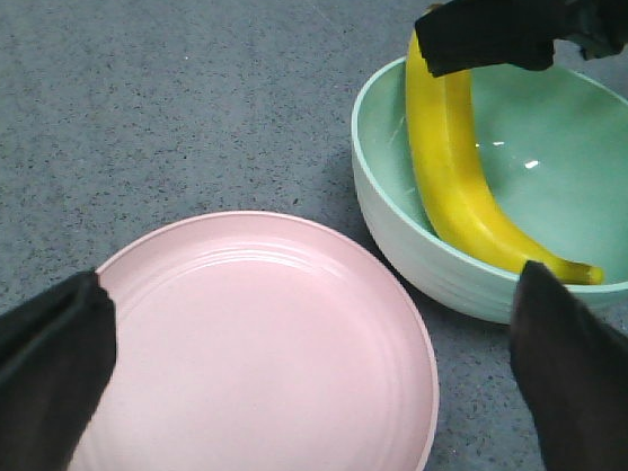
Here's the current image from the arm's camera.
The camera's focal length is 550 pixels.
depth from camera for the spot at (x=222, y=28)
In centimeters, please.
52.5 cm
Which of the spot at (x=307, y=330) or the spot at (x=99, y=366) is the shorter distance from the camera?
the spot at (x=99, y=366)
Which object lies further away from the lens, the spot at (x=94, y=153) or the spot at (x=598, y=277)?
the spot at (x=94, y=153)
